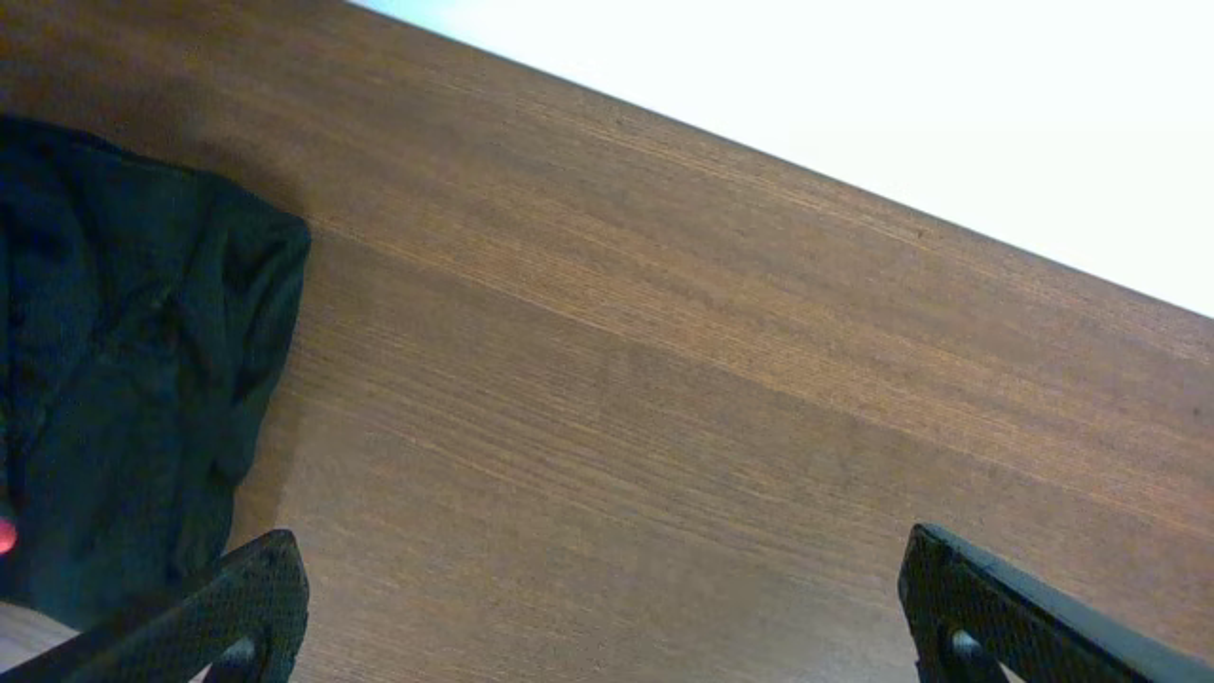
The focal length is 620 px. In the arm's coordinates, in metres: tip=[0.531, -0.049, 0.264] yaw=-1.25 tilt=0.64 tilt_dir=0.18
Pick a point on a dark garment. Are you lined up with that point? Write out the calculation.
Dark garment: pixel (154, 258)
Where the gripper would land if it went straight down: (557, 482)
Offset right in the image ≈ -0.197 m
Offset up in the image ≈ 0.105 m
Image right, in the arm's axes = (cos(yaw), sin(yaw)) = (cos(-1.25), sin(-1.25)) = (0.315, -0.949)
Image up, in the arm's axes = (-sin(yaw), cos(yaw)) = (0.949, 0.315)
Move = offset right × image right + offset up × image up = -0.197 × (0.315, -0.949) + 0.105 × (0.949, 0.315) = (0.038, 0.220) m
Target = tip + move = (0.531, -0.049) + (0.038, 0.220) = (0.569, 0.171) m
Length of the move = √(0.038² + 0.220²) = 0.223 m
Lined up (within 0.02 m)? 0.223 ≥ 0.02, so no
